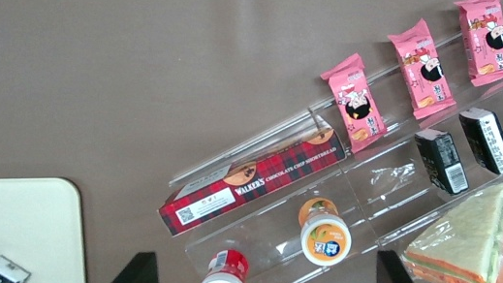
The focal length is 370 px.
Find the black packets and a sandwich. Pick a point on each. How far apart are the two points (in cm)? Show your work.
Black packets: pixel (487, 139), depth ~ 43.3 cm
Sandwich: pixel (470, 245), depth ~ 35.8 cm
Gap across the image ~ 11.4 cm
Depth gap = 43.3 - 35.8 = 7.5 cm
Total distance = sqrt(gap across the image**2 + depth gap**2) = sqrt(11.4**2 + 7.5**2) = 13.6 cm
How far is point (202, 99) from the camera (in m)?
0.56
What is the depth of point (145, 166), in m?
0.56
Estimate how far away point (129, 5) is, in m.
0.54
